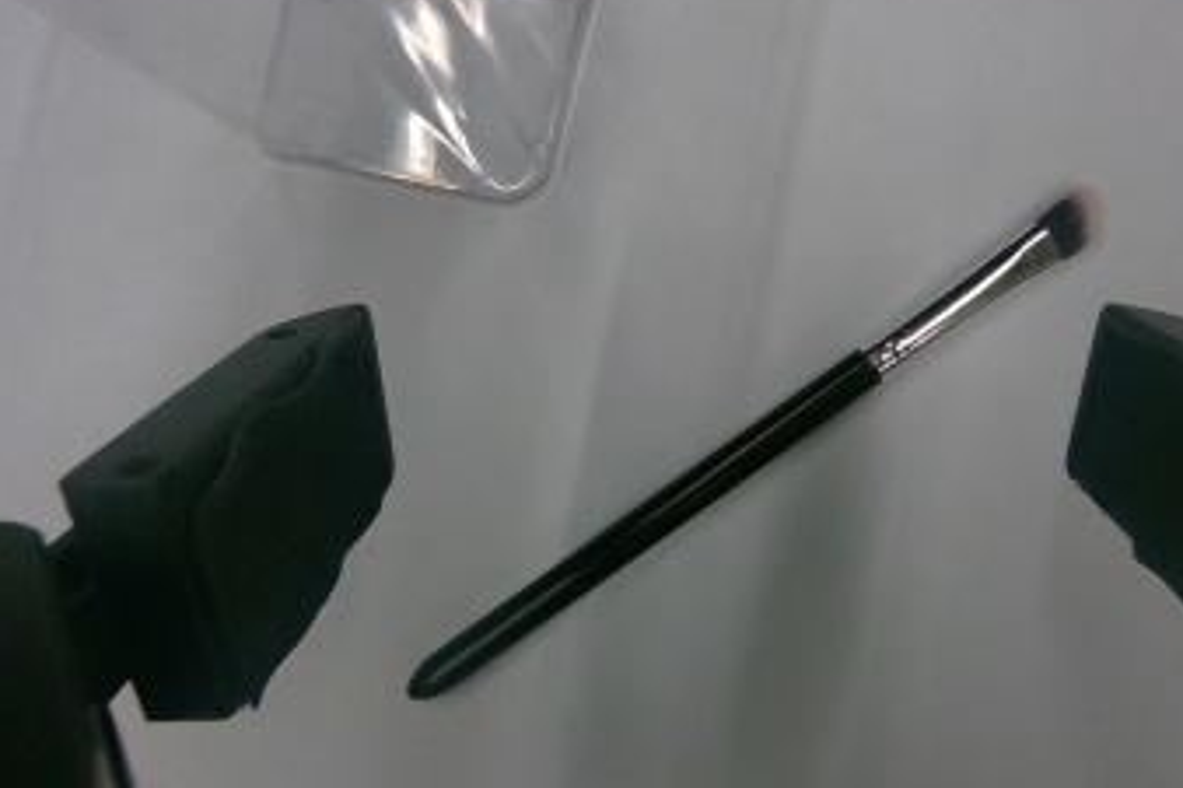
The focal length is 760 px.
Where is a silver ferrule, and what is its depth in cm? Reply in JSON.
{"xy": [1027, 253], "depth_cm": 14.6}
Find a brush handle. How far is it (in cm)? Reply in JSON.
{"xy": [852, 376], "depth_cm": 14.2}
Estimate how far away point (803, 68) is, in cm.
14.9
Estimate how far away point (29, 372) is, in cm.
15.0
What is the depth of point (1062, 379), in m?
0.144
